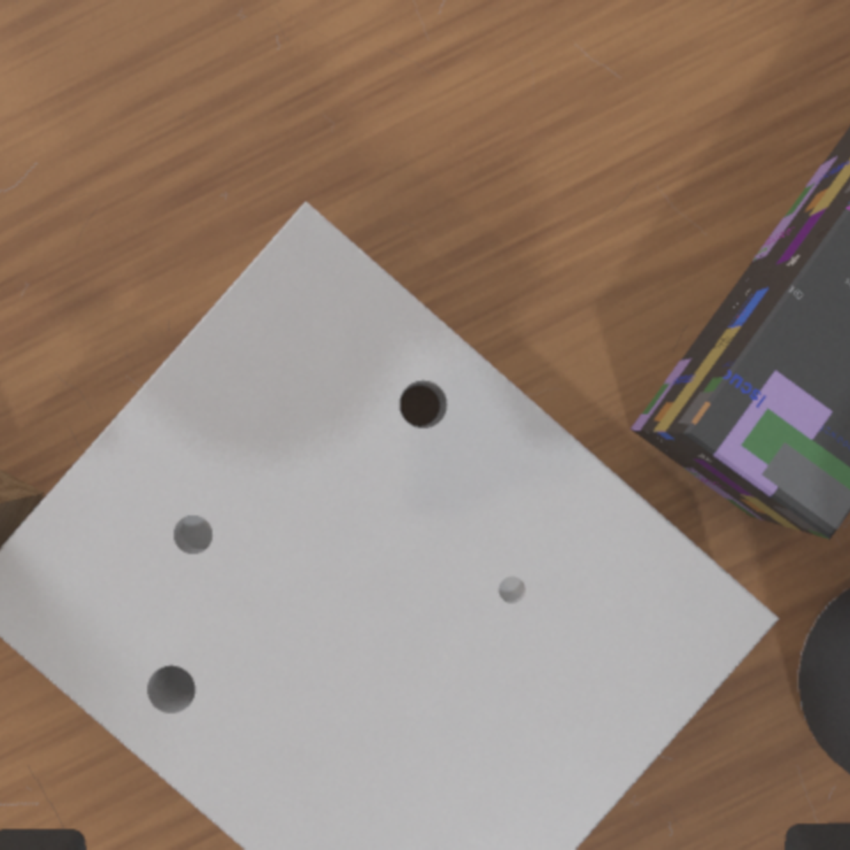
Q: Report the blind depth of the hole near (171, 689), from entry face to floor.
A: approximately 1.8 cm
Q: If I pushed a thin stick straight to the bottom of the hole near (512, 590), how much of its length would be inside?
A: approximately 0.3 cm
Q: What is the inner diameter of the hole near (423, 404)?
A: approximately 1.0 cm
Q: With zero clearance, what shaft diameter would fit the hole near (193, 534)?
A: approximately 0.8 cm
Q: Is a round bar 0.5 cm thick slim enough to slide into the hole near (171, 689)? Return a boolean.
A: true
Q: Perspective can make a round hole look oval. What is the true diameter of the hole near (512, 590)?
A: approximately 0.6 cm
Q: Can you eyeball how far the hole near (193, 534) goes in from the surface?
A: approximately 0.9 cm
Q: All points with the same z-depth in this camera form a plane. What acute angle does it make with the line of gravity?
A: approximately 88°
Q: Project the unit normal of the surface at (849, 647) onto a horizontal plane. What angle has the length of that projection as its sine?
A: approximately 90°
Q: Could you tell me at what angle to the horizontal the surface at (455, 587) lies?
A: approximately 0°
